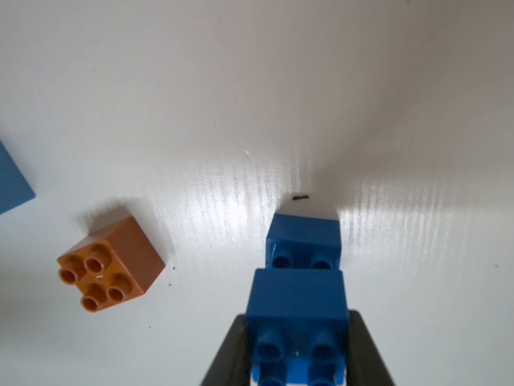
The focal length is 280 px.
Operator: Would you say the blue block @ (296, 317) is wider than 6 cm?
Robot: no
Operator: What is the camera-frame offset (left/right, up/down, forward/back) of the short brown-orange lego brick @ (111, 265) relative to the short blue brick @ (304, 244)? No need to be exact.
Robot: left by 9 cm, down by 1 cm and forward by 2 cm
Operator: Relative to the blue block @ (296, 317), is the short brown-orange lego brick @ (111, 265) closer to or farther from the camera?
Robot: farther
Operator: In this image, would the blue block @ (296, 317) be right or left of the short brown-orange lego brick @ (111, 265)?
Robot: right
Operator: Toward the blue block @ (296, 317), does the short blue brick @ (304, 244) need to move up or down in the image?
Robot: down
